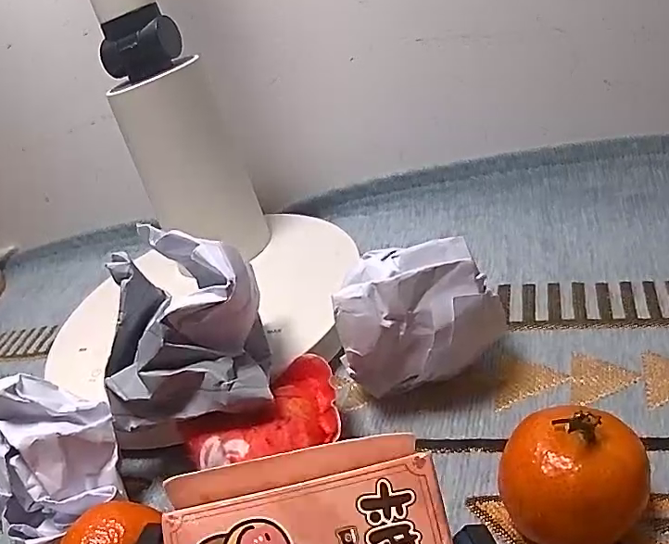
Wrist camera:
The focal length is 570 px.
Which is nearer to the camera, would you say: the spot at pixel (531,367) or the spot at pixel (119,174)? Closer: the spot at pixel (531,367)
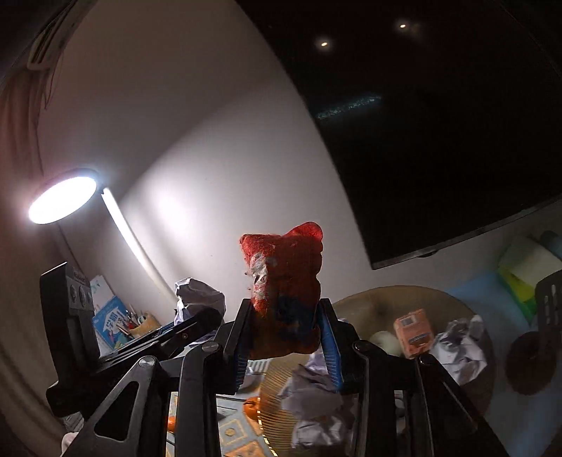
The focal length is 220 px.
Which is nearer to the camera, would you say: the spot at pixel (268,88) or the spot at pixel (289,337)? Closer: the spot at pixel (289,337)
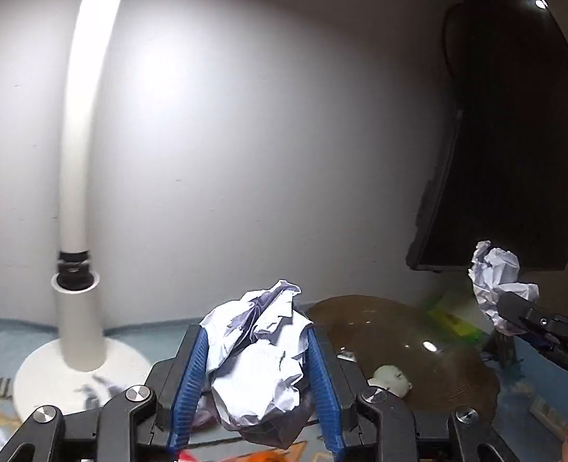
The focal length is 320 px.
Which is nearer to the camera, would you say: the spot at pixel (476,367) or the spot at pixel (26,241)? Closer: the spot at pixel (26,241)
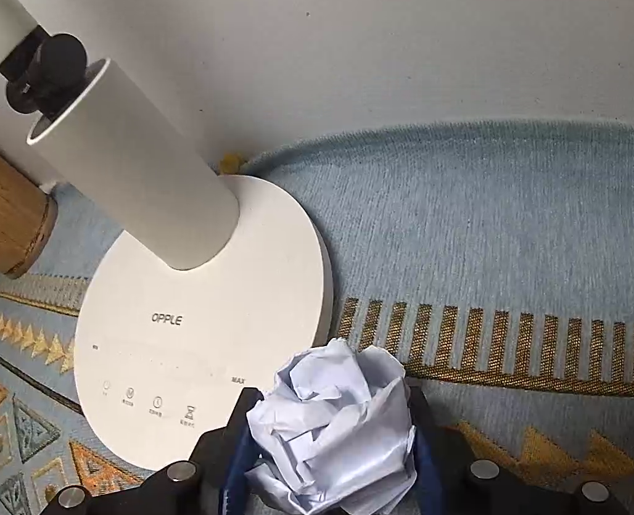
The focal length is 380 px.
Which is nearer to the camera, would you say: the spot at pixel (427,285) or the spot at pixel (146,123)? Closer: the spot at pixel (146,123)
